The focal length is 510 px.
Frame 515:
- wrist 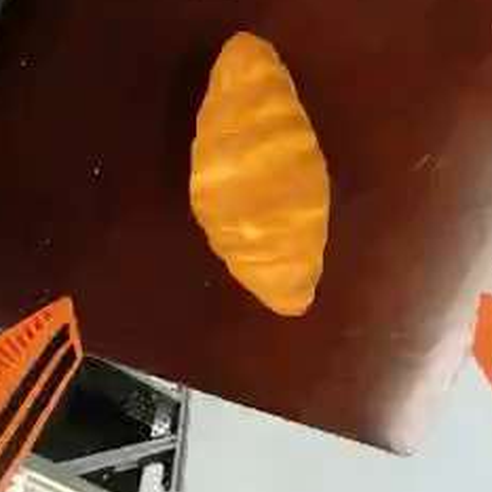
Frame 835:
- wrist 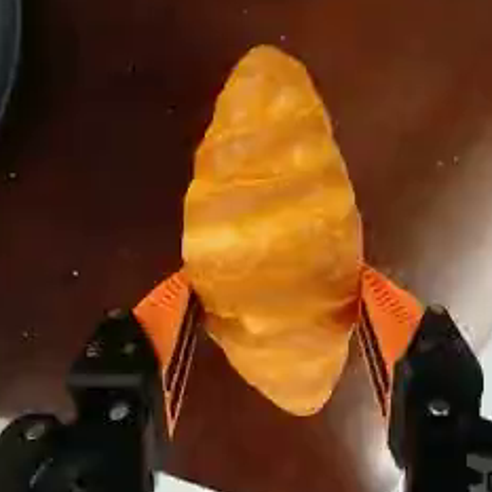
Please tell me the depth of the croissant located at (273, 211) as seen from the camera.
15.9 centimetres
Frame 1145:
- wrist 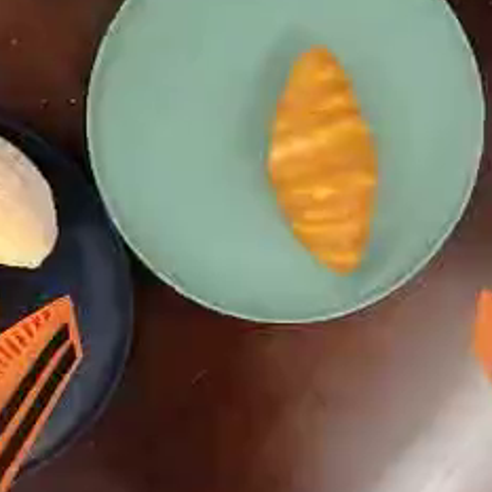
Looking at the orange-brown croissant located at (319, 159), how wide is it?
6.6 centimetres
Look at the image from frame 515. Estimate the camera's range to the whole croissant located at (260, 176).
22.7 centimetres
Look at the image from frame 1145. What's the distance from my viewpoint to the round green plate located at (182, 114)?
32.0 centimetres
